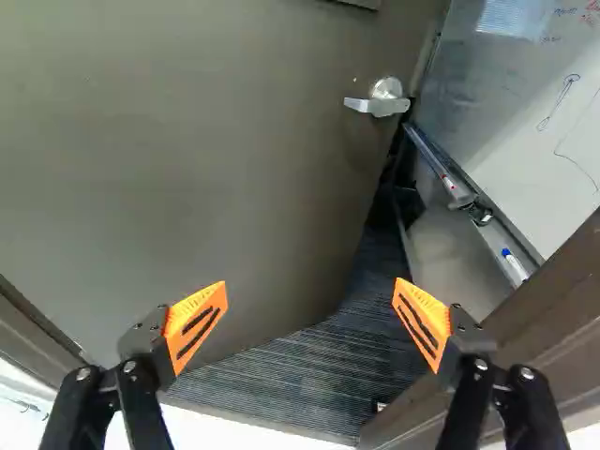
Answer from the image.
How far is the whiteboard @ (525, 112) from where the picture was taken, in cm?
about 69.3 centimetres
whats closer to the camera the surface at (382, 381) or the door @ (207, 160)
the door @ (207, 160)
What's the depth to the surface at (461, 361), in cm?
about 10.9 centimetres
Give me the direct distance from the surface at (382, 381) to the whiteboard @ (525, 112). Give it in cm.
about 112.5 centimetres
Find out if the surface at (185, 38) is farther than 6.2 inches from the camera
yes
